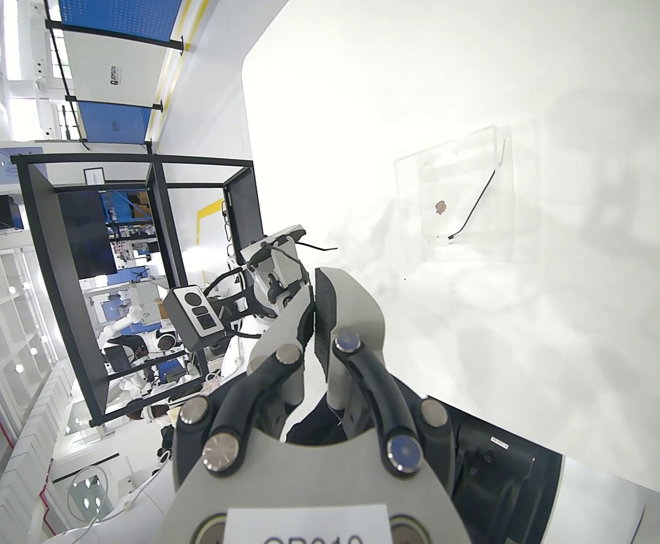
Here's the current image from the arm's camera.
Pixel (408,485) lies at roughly 5 cm from the camera.
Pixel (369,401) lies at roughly 7 cm from the camera.
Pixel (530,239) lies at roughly 21 cm from the camera.
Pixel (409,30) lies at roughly 26 cm from the camera.
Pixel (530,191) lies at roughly 21 cm from the camera.
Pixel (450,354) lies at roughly 30 cm from the camera.
